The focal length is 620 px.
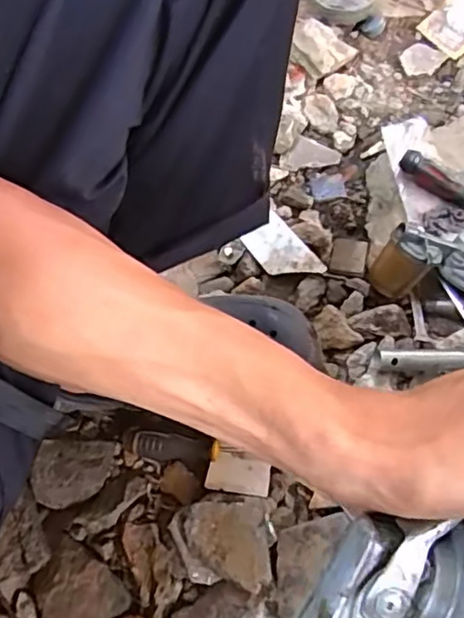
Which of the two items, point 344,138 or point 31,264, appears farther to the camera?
point 344,138

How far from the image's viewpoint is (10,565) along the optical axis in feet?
1.983

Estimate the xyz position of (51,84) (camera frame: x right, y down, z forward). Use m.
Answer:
(-0.092, -0.115, 0.315)

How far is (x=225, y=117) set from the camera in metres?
0.399

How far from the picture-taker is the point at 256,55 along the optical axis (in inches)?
14.63

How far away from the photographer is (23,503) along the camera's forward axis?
0.630 meters

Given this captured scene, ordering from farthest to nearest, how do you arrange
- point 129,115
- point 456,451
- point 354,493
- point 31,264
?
1. point 129,115
2. point 31,264
3. point 354,493
4. point 456,451

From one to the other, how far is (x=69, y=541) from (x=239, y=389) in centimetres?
43.6

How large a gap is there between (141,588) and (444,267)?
43.5cm

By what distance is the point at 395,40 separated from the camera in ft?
2.666

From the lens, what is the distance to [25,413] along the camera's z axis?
42.2 cm

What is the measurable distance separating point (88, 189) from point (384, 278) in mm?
385

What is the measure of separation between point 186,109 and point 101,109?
0.067m

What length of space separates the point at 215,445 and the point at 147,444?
6.9 cm

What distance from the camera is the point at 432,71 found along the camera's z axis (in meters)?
0.789

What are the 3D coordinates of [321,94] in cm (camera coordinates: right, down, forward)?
(11.5, -27.4, 77.9)

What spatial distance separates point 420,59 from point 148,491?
0.632 metres

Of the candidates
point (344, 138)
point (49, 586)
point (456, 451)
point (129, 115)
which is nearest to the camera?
point (456, 451)

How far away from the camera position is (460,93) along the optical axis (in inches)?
30.61

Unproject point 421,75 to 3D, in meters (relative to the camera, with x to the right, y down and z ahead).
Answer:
(0.246, -0.304, 0.786)

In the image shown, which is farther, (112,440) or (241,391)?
(112,440)

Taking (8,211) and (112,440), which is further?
(112,440)

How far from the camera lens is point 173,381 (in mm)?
269
